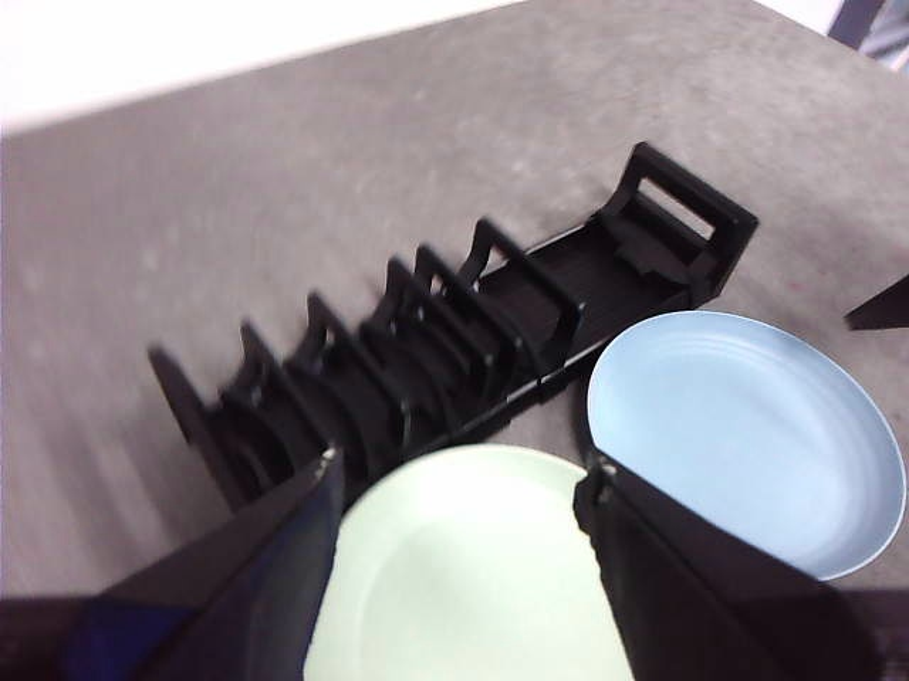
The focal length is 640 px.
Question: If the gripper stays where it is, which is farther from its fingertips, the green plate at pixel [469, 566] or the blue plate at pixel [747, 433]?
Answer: The blue plate.

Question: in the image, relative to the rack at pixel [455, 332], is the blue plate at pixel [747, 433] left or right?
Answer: Right.

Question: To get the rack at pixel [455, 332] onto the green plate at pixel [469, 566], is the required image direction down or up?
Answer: Down.

